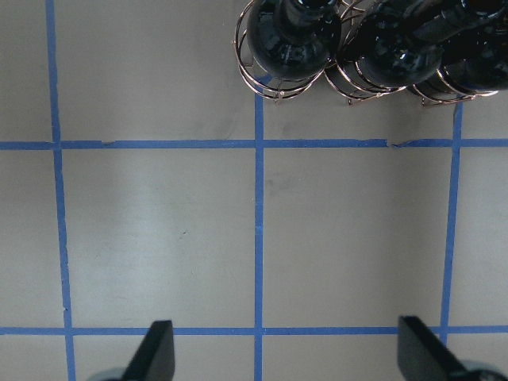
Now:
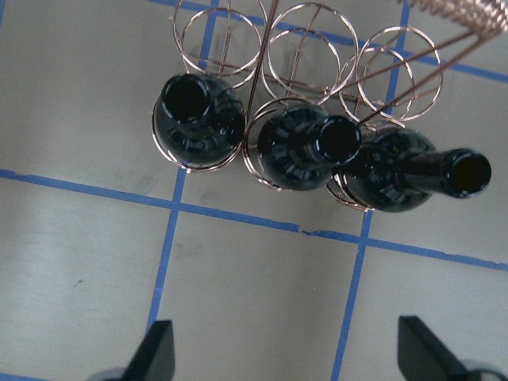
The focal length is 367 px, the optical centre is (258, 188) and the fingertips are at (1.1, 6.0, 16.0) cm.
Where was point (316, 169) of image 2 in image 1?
[427, 53]
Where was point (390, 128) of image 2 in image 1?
out of view
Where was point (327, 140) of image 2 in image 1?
out of view
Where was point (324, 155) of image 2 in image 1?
[469, 12]
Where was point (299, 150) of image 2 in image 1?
[411, 35]
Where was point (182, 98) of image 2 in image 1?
out of view
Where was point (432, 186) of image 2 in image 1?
out of view
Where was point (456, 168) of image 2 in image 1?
out of view
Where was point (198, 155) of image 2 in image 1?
[295, 68]
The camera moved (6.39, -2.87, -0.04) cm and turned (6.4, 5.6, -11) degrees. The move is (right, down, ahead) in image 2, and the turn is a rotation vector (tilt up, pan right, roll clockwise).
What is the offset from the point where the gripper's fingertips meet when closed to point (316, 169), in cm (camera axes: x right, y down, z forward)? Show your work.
In image 1: (427, 53)
Lens distortion: small
Corrected for the turn = (427, 53) rotated by (-6.4, -5.6, 11) degrees = (398, 131)
Parallax in x = 398 - 316 = 82 px
Pixels from centre = 398 - 258 = 140 px
Depth = (focal length * move right - pixels from centre * move ahead) / parallax = (367 * 6.39 - 140 * (-0.04)) / 82 = (2345.13 - (-5.6)) / 82 = 2350.73 / 82 = 28.7 cm
Right of the camera = (x - centre x) * depth / focal length = (316 - 258) * 28.7 / 367 = 4.5 cm
Down from the camera = (y - centre y) * depth / focal length = (169 - 188) * 28.7 / 367 = -1.5 cm
Offset = (right, down, depth) - fingertips = (4.5, -1.5, 28.7) - (1.1, 6.0, 16.0) = (3.4, -7.5, 12.7) cm
Between the fingers? no
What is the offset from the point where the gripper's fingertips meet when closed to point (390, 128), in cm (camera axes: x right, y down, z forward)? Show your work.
In image 1: out of view, so can't triangulate
Depth: about 30.6 cm
Right of the camera = (x - centre x) * depth / focal length = (390 - 258) * 30.6 / 367 = 11.0 cm
Down from the camera = (y - centre y) * depth / focal length = (128 - 188) * 30.6 / 367 = -5.0 cm
Offset = (right, down, depth) - fingertips = (11.0, -5.0, 30.6) - (1.1, 6.0, 16.0) = (9.9, -11.0, 14.6) cm
Between the fingers? no
